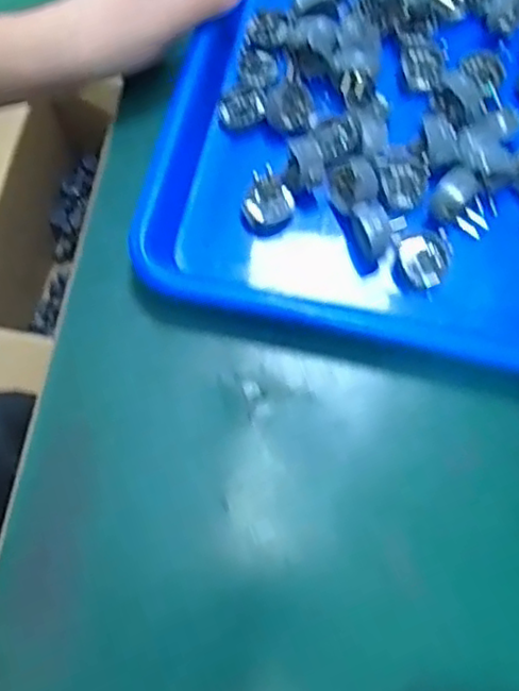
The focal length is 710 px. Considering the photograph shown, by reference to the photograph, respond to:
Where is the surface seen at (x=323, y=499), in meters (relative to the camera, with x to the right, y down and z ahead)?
(0.033, 0.077, 0.385)

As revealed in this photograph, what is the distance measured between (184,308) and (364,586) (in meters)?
0.17

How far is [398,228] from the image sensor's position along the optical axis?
38.1 cm

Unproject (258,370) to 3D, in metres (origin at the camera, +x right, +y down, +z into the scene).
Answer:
(-0.001, 0.012, 0.381)

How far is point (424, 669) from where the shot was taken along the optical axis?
369 mm

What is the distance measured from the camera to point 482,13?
1.402 feet

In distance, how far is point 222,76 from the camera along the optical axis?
15.83 inches

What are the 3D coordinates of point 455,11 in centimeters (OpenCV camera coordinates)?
(12.0, -20.5, 41.9)

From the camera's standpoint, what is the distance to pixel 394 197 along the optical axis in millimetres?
383

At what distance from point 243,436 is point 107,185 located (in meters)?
0.15

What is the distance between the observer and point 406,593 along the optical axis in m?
0.38

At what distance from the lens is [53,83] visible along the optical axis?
1.315 feet

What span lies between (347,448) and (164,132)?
0.636 ft

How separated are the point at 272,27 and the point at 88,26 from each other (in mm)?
111

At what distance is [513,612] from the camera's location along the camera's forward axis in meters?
0.35

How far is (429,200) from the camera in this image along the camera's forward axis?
37.5 cm

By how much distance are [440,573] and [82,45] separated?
335mm

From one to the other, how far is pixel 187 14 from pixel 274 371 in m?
0.21
